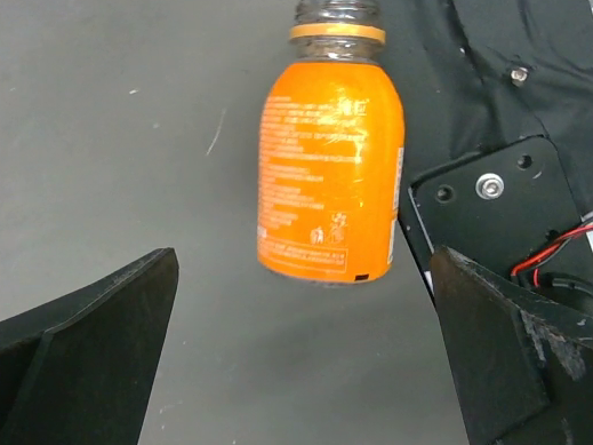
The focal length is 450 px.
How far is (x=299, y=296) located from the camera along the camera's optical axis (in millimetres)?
260

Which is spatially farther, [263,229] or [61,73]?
[61,73]

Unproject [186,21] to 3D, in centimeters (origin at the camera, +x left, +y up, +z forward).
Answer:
(5.6, 10.3, 22.3)

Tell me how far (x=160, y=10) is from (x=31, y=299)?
7.74 inches

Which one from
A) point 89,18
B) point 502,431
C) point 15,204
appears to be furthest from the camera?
point 15,204

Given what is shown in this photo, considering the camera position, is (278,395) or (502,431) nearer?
(502,431)

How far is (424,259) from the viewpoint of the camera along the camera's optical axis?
0.242 meters

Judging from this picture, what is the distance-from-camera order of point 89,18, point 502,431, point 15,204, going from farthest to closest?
point 15,204 > point 89,18 > point 502,431

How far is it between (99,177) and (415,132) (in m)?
0.177

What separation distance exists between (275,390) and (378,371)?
0.065 meters

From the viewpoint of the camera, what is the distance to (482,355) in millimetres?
109

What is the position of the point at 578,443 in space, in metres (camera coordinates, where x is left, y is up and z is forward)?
(-0.045, -0.035, 0.072)

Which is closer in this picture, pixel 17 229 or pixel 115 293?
pixel 115 293

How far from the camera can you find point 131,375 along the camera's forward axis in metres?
0.116

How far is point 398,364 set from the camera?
0.264m

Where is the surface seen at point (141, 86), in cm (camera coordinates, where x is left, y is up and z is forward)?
(8.3, 7.3, 23.7)

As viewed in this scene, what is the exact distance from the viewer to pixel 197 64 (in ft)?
0.751

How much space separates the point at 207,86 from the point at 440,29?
0.391ft

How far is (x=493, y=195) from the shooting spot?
0.220 metres

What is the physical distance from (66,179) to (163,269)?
0.156 meters

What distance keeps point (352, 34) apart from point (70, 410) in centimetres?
15.4

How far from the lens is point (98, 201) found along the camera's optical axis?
26.0 centimetres

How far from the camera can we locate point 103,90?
0.788 ft
